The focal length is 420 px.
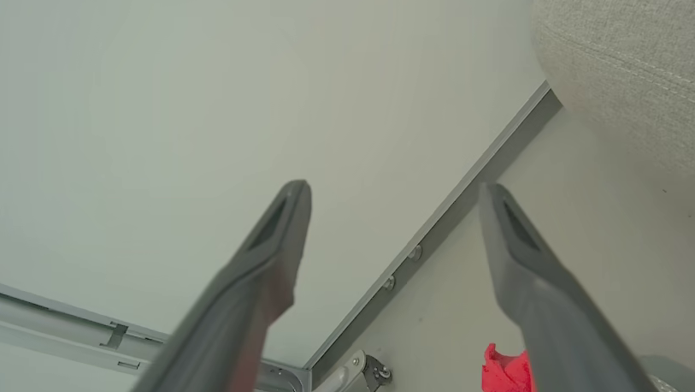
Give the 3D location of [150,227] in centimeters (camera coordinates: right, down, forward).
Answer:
(-37.4, 5.9, 82.2)

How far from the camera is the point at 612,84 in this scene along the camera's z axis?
0.912ft

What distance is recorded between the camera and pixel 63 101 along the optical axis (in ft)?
2.222

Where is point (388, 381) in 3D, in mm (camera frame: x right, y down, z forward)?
(89, 397, 887)

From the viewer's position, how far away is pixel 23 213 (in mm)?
781

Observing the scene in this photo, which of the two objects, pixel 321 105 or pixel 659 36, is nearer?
pixel 659 36

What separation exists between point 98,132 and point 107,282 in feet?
1.131

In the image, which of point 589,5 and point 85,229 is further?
point 85,229

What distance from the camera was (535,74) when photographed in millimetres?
702

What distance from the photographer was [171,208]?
80.2cm

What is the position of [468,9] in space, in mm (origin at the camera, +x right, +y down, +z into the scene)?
(192, -296, 640)

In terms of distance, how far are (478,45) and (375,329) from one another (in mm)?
693

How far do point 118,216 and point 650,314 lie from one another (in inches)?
34.30

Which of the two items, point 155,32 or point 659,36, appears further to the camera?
point 155,32

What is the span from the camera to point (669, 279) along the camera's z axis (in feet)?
1.582

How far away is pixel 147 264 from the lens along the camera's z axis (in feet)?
2.851

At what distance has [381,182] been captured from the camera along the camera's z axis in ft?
2.623

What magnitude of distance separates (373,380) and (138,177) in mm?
604

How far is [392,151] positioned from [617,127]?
0.481 m

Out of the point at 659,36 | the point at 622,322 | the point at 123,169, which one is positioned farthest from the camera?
the point at 123,169

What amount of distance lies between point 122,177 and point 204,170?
0.467ft

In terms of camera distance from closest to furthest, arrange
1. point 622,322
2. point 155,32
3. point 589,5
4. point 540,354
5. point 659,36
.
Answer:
point 540,354, point 659,36, point 589,5, point 622,322, point 155,32

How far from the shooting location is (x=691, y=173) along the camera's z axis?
0.237m
